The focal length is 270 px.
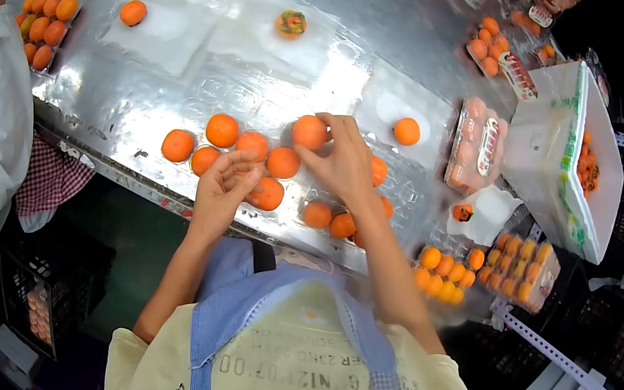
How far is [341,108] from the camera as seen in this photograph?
0.453 meters

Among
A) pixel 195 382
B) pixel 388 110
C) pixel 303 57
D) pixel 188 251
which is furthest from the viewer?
pixel 388 110

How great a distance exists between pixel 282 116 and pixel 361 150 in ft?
0.519

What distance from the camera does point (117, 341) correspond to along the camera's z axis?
0.720ft

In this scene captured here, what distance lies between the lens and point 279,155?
1.342ft

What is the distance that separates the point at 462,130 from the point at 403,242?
0.272m

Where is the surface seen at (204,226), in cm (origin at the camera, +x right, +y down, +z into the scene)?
(-12.1, 3.5, 28.8)

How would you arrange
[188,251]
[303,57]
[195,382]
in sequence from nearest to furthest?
[195,382] → [188,251] → [303,57]

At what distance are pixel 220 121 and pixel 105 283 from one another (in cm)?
139.0

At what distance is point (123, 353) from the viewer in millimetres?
209

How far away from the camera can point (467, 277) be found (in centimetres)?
56.2

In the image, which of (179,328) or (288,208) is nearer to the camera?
(179,328)

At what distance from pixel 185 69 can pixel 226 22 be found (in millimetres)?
103

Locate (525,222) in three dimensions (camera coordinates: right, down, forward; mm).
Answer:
(705, 87, 676)

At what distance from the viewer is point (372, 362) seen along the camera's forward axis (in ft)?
0.666

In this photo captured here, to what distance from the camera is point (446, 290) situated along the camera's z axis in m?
0.551

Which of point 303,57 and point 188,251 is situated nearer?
point 188,251

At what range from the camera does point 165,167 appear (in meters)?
0.389

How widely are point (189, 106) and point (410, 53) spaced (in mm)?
429

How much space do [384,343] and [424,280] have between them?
1.131 feet

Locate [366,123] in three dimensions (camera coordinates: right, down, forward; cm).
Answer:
(9.7, -12.5, 45.7)

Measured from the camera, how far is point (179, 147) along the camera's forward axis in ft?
1.181

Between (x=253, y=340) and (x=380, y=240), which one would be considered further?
(x=380, y=240)
